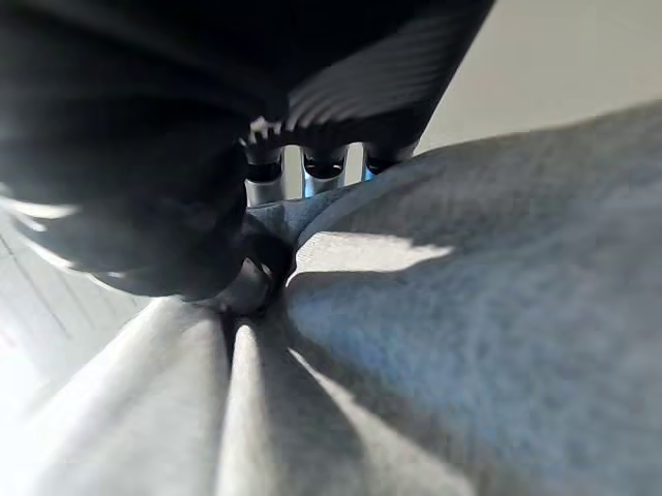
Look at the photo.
Q1. What's the camera depth reading for the spot at pixel (221, 192)? Use a full sentence.
A1. Seen from the camera, the spot at pixel (221, 192) lies at a depth of 0.068m.

Q2. What's the range from the camera to the spot at pixel (111, 440)? Use a full sentence.
A2. From the viewpoint of this photo, the spot at pixel (111, 440) is 0.069m away.

Q3. Could you estimate how far the spot at pixel (308, 88) is from the camera? Use a full sentence.
A3. The distance from the camera to the spot at pixel (308, 88) is 0.068m.

Q4. Find the distance between the spot at pixel (581, 392) and the camera. Use a full sentence.
A4. From where the picture was taken, the spot at pixel (581, 392) is about 0.044m away.

Q5. Is the spot at pixel (502, 296) out past 0.04m from the camera? Answer yes or no.
A5. yes

Q6. Can you measure the spot at pixel (405, 68) to the spot at pixel (581, 392)? Use a full sentence.
A6. A string stretched from the spot at pixel (405, 68) to the spot at pixel (581, 392) would measure 0.065m.

Q7. what depth is the spot at pixel (405, 68) at
Use a full sentence.
A7. Measured from the camera, the spot at pixel (405, 68) is 0.068m away.

